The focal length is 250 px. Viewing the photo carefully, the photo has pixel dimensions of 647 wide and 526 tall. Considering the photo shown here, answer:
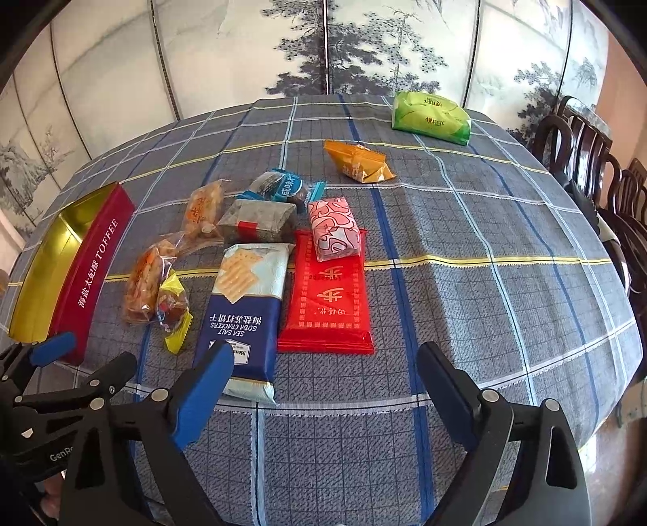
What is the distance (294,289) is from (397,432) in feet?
0.394

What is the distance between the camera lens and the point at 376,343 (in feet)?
0.538

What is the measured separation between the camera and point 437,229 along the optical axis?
0.735 ft

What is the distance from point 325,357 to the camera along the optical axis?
0.161 meters

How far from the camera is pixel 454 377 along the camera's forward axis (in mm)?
76

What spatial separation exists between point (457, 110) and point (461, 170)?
14.2 centimetres

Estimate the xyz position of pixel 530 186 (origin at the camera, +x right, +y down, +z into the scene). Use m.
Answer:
(0.333, -0.142, 0.281)

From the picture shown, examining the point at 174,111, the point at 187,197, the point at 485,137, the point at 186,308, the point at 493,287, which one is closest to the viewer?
the point at 186,308

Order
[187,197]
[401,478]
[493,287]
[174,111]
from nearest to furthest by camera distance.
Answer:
[401,478], [493,287], [187,197], [174,111]

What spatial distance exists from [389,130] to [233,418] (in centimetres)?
43.1

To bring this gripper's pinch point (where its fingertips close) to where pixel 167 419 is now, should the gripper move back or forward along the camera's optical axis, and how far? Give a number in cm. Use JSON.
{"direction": "back", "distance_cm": 7.2}

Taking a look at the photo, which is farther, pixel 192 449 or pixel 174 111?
pixel 174 111

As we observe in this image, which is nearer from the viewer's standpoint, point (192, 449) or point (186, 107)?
point (192, 449)

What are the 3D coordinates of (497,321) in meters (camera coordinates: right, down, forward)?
(0.142, 0.038, 0.167)

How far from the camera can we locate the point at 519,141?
28.16 inches

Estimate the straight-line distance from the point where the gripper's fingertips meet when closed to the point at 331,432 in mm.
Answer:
61

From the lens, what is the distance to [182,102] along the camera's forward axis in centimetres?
56.1

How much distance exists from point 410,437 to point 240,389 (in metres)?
0.111

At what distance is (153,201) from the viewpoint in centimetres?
27.2

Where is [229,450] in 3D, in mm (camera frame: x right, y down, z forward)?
(-62, 114, 123)

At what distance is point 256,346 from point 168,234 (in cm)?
17.8

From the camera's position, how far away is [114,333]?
0.547 ft

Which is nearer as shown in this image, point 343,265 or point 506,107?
point 343,265

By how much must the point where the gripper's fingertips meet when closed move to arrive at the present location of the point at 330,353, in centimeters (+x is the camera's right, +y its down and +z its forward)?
(0.3, 1.6, 3.2)

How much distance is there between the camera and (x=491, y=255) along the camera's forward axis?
202mm

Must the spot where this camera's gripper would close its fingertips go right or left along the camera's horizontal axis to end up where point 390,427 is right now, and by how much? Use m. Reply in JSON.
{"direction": "right", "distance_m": 0.040}

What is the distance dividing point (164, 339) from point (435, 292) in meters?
0.213
